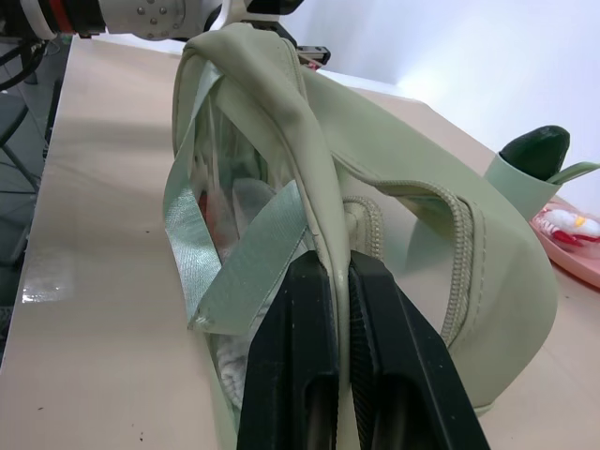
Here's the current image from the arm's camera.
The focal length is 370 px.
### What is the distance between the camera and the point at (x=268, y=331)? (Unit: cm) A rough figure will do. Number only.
7

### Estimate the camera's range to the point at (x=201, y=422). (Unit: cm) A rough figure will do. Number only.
19

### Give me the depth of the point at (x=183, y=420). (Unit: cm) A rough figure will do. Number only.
19

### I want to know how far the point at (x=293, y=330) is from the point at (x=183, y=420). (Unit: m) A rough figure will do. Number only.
0.16

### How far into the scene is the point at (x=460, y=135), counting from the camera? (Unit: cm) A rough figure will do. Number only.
80

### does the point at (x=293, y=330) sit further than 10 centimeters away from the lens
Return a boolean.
False

